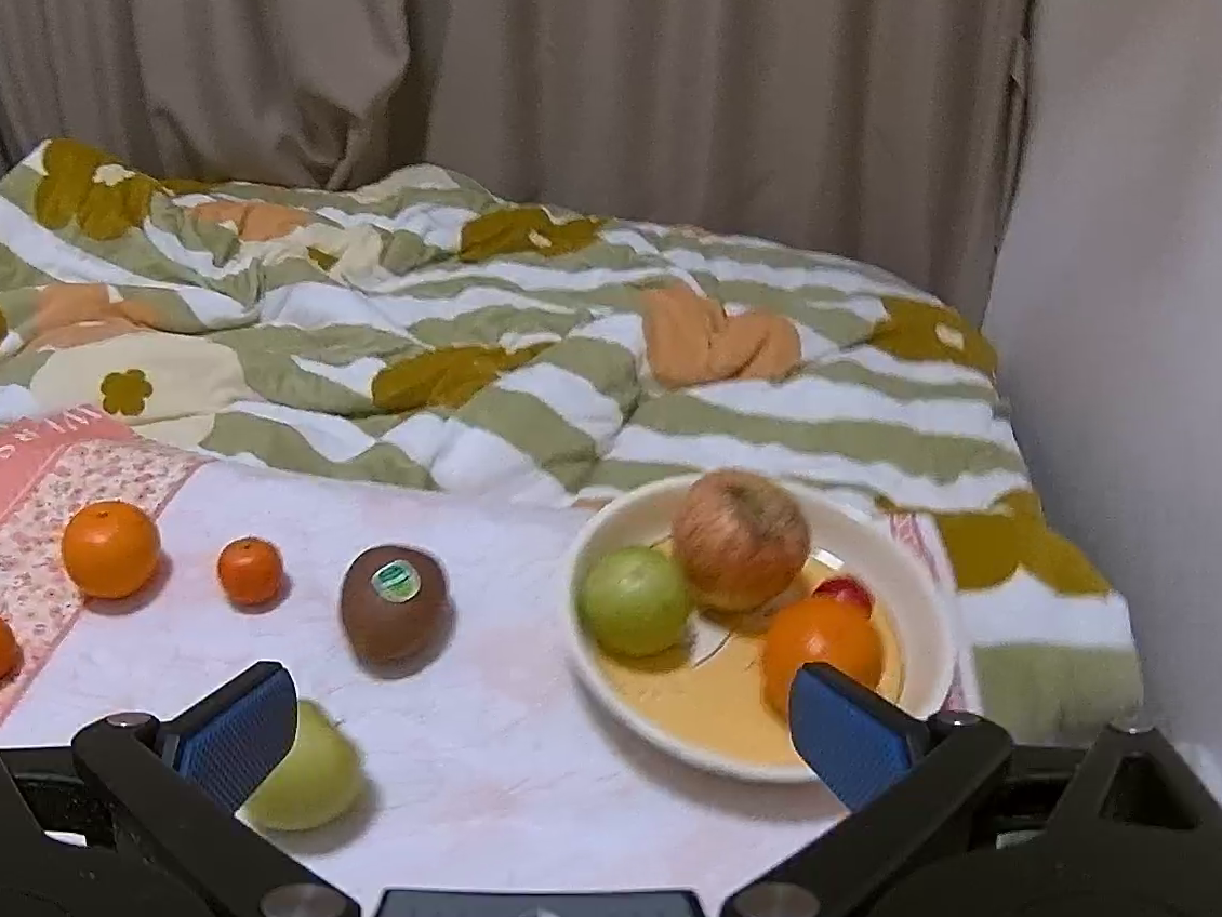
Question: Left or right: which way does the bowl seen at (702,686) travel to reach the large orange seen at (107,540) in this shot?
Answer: Left

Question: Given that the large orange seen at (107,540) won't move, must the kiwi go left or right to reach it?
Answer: Left

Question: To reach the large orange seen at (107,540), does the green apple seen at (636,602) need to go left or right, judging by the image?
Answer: Left

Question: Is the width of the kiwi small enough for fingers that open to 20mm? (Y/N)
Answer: N

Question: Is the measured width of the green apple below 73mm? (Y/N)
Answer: Y

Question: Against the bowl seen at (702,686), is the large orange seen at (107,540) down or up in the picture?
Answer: Up

